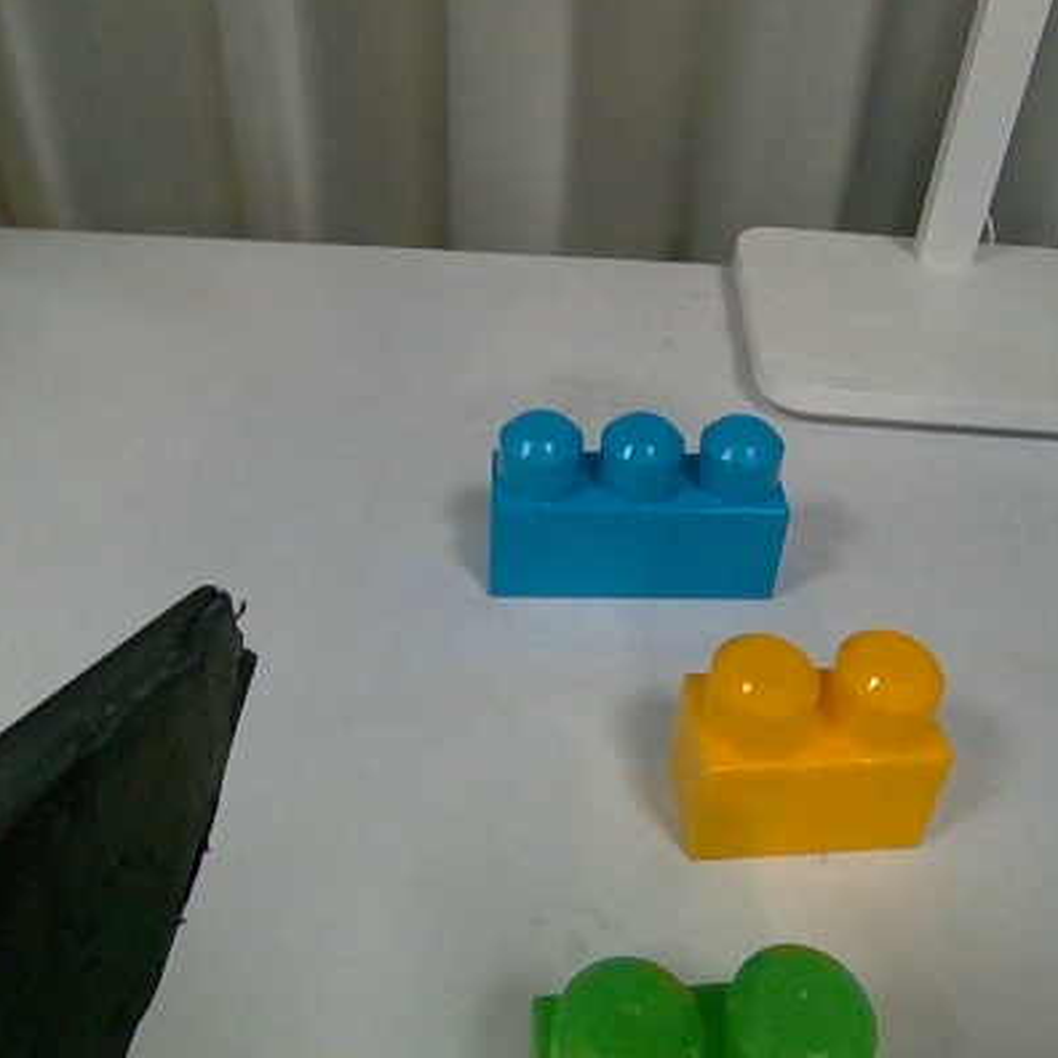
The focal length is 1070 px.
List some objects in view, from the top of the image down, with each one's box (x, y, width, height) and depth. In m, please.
1. blue toy block: [489, 409, 302, 189], 0.336 m
2. orange toy block: [671, 631, 283, 229], 0.257 m

